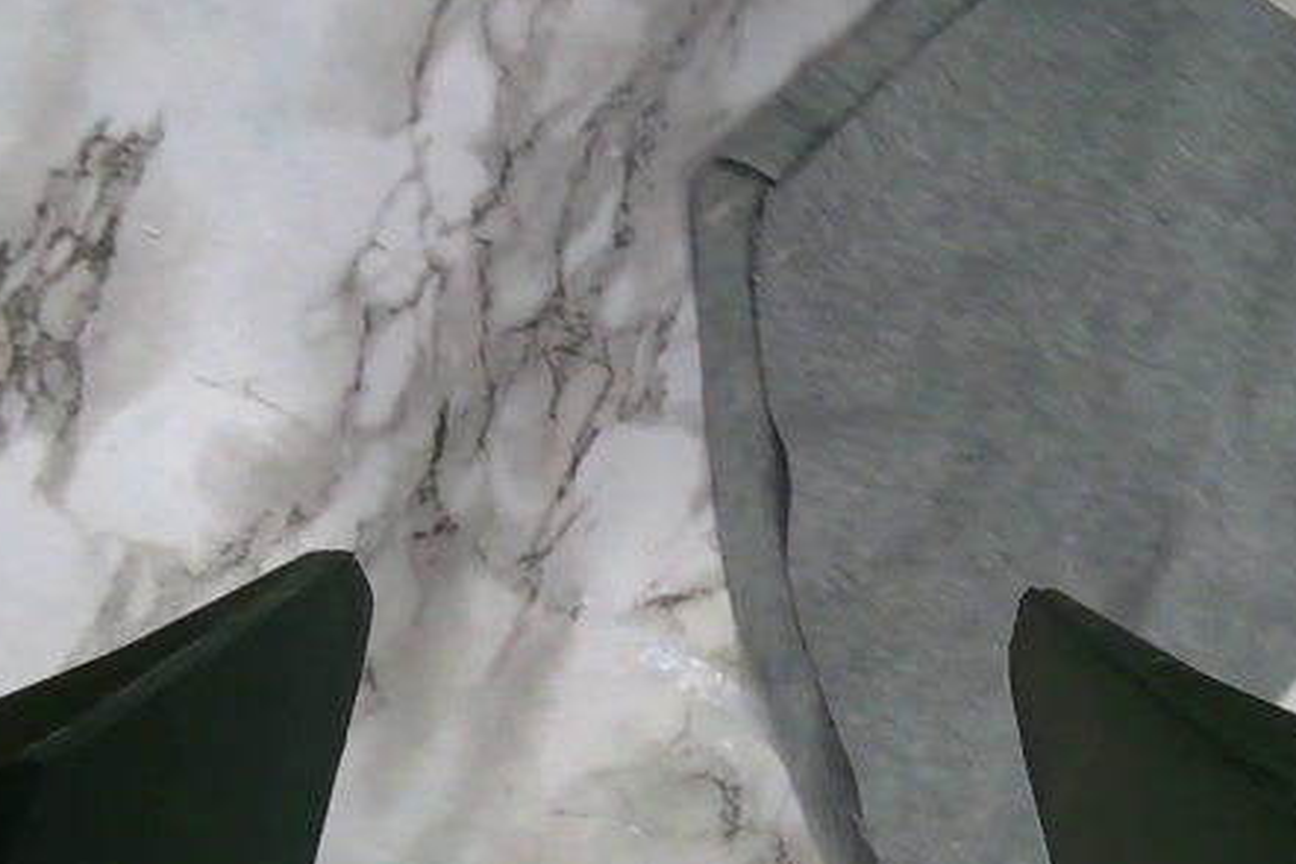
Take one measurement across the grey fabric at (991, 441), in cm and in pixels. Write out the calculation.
Physical span ≈ 19.5 cm
Edges: (785, 756), (1276, 10)
Apparent span = sqrt((1276 - 785)^2 + (756 - 10)^2) = 893 px
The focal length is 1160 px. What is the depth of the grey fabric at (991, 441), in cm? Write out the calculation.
Distance from the camera = focal length * physical span / apparent span = 1160 * 19.5 / 893 = 25.3 cm
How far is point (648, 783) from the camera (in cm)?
25.4
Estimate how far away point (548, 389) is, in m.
0.234
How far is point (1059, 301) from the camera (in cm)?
24.9
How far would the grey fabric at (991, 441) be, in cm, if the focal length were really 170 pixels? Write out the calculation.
Distance from the camera = focal length * physical span / apparent span = 170 * 19.5 / 893 = 3.7 cm
